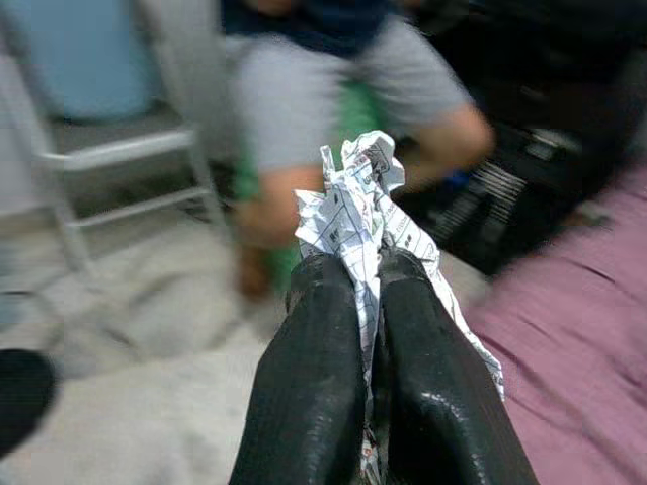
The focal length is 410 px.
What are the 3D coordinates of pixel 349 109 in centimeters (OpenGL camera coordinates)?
(6.0, 29.9, -91.4)

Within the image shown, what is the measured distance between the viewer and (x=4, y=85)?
1.01 metres

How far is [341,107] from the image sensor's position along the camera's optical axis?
33.92 inches

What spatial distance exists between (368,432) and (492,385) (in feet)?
0.08

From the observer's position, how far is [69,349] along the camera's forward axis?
97.4 centimetres

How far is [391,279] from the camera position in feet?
0.24

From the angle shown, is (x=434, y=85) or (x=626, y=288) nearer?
(x=626, y=288)

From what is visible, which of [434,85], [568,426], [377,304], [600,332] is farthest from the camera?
[434,85]

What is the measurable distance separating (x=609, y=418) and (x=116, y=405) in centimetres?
89.3

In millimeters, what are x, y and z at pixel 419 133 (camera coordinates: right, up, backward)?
(225, 256, -950)

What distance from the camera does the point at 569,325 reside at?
1.780 ft

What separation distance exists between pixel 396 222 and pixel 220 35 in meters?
0.88

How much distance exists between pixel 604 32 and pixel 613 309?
70.3cm

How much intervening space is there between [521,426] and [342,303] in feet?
1.60

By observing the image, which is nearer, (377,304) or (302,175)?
(377,304)

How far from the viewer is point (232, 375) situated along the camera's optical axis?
937 mm

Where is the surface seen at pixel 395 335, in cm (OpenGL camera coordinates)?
(1.1, -1.5, -6.4)

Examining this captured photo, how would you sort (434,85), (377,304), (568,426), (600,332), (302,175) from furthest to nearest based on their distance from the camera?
(434,85)
(302,175)
(600,332)
(568,426)
(377,304)

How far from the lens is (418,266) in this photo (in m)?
0.08

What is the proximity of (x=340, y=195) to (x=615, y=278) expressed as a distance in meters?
0.69

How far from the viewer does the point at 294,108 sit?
0.76m

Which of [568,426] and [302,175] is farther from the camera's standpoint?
[302,175]

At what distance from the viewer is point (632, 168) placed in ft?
3.10
